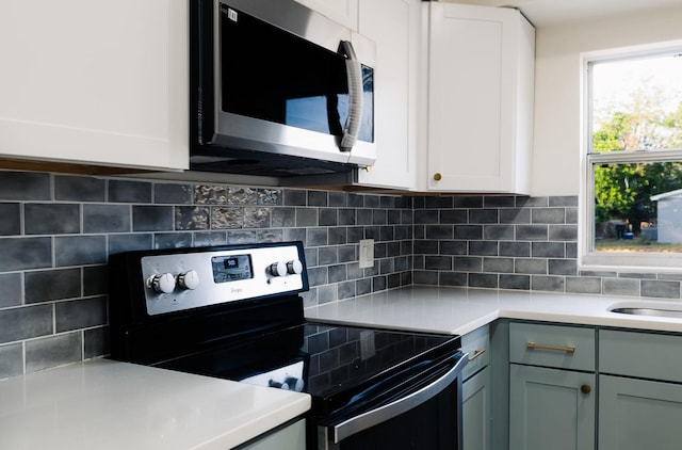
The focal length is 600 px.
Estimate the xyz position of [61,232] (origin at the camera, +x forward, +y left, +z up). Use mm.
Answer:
(1407, 654, -19)

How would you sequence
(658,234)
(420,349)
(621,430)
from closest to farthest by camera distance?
(420,349) < (621,430) < (658,234)

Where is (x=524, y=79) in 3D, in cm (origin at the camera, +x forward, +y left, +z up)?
(264, -81, 64)

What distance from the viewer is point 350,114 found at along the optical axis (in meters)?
1.70

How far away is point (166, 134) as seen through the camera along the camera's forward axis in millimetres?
1257

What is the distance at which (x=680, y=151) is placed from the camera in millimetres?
2586

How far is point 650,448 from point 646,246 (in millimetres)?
948

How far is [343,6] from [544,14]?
3.88ft

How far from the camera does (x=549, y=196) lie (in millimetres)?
2758

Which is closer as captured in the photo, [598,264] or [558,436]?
[558,436]

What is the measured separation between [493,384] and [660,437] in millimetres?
572

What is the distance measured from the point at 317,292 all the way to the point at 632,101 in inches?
65.2

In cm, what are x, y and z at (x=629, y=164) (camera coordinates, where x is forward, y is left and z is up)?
(271, -130, 27)

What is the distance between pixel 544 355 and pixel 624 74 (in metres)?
1.37

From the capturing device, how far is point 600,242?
2.77 metres

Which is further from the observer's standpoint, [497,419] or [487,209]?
[487,209]

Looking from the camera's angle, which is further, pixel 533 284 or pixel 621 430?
pixel 533 284

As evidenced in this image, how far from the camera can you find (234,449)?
40.0 inches

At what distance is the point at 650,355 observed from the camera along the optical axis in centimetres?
204

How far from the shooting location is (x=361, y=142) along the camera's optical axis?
6.04ft

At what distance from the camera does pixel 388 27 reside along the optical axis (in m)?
2.14

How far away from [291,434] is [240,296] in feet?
2.15

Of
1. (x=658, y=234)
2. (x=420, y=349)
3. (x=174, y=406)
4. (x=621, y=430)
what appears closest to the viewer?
(x=174, y=406)
